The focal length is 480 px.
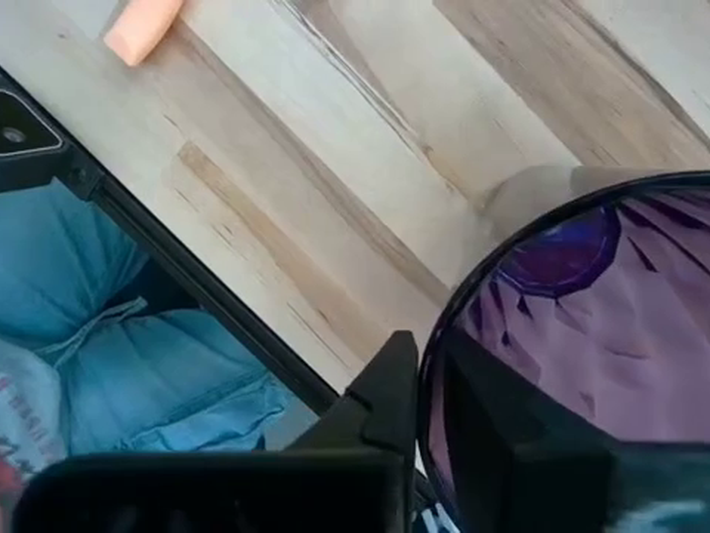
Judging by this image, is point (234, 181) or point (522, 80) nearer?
point (522, 80)

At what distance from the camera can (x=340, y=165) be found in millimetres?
245

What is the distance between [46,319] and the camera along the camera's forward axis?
1.950ft

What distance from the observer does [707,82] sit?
0.19 meters

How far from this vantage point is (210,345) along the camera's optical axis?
1.937ft

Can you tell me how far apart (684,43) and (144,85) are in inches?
10.14

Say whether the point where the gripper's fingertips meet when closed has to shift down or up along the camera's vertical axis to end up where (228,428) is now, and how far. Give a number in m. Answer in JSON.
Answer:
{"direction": "down", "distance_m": 0.167}

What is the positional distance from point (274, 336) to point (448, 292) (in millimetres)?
108

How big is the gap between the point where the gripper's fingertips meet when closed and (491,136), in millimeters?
146

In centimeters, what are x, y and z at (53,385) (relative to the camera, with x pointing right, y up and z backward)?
(-35.5, -14.1, -58.2)

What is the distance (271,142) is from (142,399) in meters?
0.45

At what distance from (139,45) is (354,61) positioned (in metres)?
0.11

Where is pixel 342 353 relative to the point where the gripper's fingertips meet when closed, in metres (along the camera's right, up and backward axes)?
(-0.024, -0.031, -0.170)

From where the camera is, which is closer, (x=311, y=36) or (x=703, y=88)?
(x=703, y=88)

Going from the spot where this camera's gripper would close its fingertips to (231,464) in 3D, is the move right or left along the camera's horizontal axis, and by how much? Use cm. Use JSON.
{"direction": "left", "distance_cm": 2.6}

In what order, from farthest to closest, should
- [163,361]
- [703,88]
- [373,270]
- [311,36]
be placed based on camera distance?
[163,361], [373,270], [311,36], [703,88]

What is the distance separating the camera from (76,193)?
284 millimetres

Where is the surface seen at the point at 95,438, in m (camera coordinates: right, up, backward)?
(-0.307, -0.204, -0.581)

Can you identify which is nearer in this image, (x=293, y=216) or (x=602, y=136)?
(x=602, y=136)

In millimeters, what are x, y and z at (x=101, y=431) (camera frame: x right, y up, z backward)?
(-300, -196, -581)

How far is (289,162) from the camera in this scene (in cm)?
25.1

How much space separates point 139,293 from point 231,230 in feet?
1.39

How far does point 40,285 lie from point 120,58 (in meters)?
0.43

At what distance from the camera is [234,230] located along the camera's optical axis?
272mm

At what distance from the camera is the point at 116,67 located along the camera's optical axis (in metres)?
0.26

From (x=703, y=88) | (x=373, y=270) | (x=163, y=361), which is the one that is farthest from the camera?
(x=163, y=361)

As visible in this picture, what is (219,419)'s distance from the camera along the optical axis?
0.56 metres
